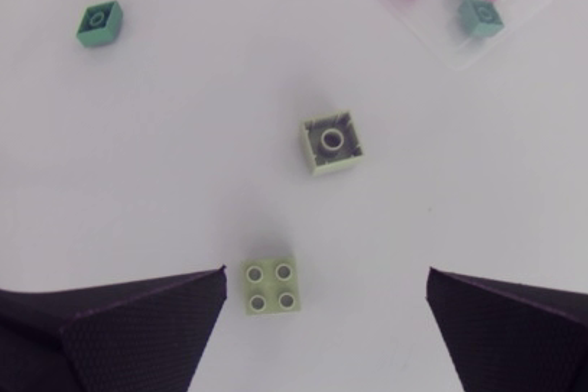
How wide should I open the fingers to get around the green brick at (267,274)? -> It measures about 0.029 m.
depth of the green brick at (267,274) -> That's 0.176 m.
